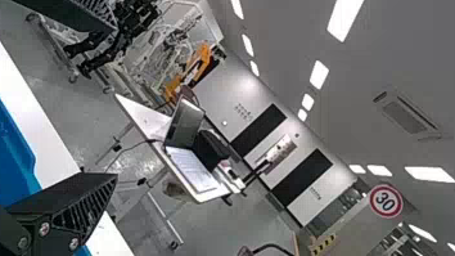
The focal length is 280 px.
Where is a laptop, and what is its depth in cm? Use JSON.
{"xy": [188, 117], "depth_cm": 132.2}
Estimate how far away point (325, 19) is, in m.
3.610
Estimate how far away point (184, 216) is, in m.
2.736
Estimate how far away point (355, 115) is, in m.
5.245
